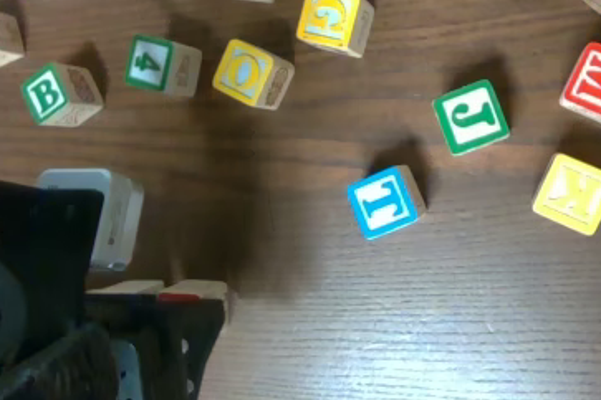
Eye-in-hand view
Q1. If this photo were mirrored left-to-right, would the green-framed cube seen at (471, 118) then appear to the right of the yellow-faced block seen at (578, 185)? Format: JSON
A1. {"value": "yes"}

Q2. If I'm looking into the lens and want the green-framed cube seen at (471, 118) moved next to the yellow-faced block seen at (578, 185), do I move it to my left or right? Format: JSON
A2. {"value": "left"}

